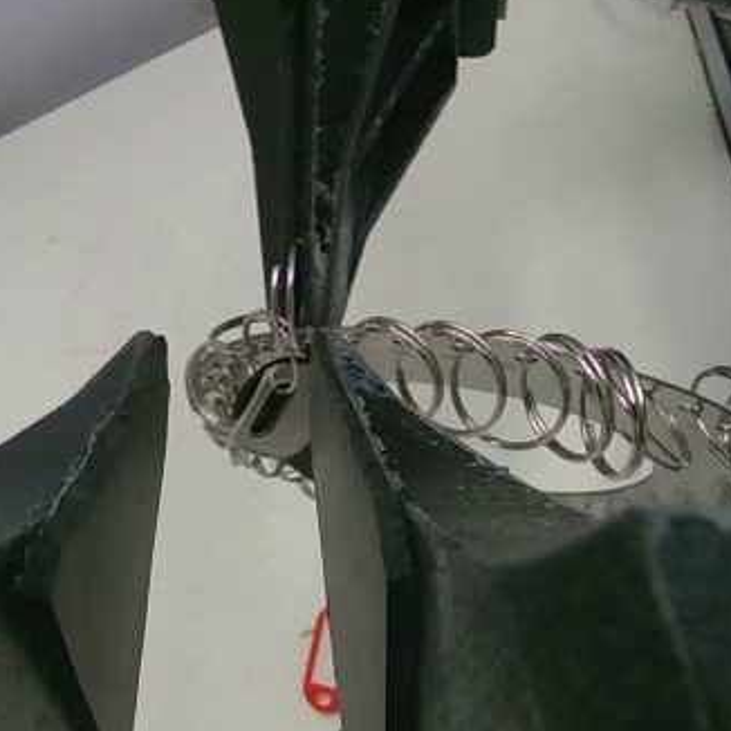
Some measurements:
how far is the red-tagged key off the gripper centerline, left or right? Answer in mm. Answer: For the red-tagged key: 36 millimetres to the right.
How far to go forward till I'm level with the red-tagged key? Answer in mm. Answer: Close to 24 millimetres.
